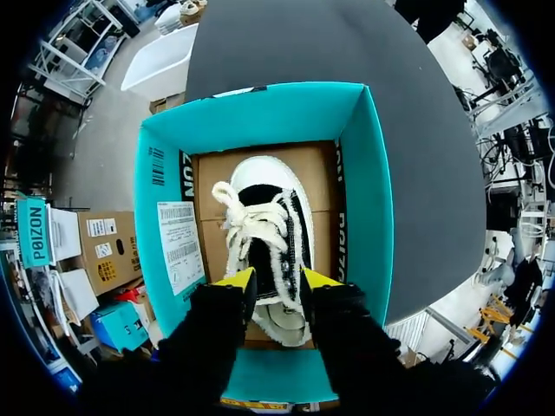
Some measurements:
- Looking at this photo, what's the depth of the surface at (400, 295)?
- ~25.9 centimetres
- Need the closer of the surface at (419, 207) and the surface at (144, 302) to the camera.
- the surface at (419, 207)
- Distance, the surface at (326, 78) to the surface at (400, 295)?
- ~42.9 centimetres
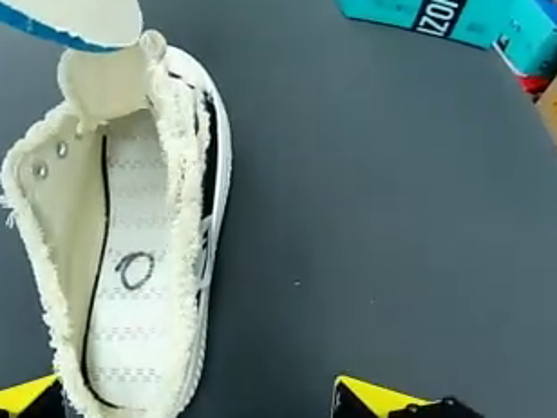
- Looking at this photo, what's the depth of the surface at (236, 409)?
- ~19.7 centimetres
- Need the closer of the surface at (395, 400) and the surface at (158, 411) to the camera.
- the surface at (395, 400)
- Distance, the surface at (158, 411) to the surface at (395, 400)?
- ~11.5 centimetres
